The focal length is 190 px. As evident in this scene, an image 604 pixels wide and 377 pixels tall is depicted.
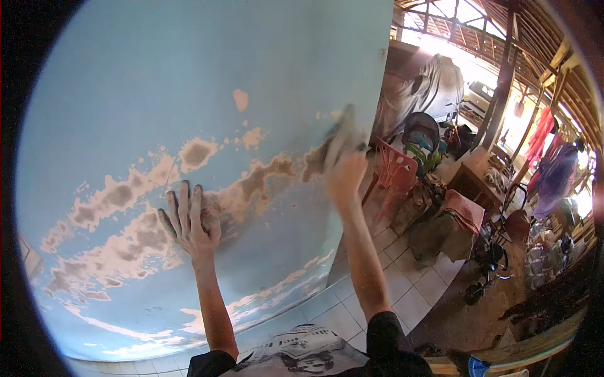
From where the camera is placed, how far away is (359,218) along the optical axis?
0.343 metres

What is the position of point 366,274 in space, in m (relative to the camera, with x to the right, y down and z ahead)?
(0.104, 0.158, 0.338)

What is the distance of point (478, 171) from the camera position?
1637 millimetres

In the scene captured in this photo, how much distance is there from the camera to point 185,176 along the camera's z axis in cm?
23.6

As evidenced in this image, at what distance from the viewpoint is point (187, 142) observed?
20.8 cm

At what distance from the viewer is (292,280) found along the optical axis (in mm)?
794

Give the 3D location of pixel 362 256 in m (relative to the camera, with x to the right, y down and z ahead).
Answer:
(0.093, 0.117, 0.337)

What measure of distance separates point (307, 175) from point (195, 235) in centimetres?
24.5

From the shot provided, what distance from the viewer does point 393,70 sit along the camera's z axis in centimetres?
194.1

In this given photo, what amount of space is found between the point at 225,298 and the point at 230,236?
0.366m

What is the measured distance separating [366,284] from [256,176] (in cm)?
29.0

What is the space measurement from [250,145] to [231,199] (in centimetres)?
10.4

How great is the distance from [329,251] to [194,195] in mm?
673

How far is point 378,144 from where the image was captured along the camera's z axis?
1451 mm

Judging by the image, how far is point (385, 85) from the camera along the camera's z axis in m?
2.019

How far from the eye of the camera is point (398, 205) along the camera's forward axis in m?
1.664

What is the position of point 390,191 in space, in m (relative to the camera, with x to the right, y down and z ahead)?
(0.733, -0.011, 1.710)
